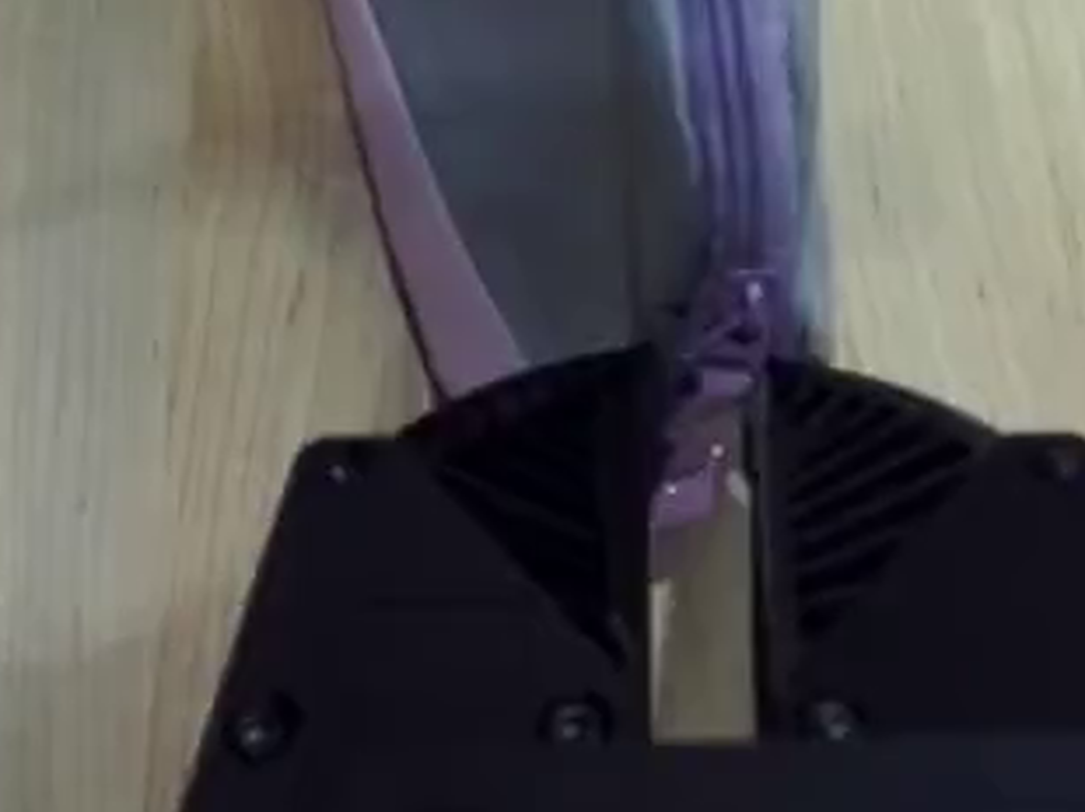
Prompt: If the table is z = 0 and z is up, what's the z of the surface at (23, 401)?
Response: approx. 0.0 cm

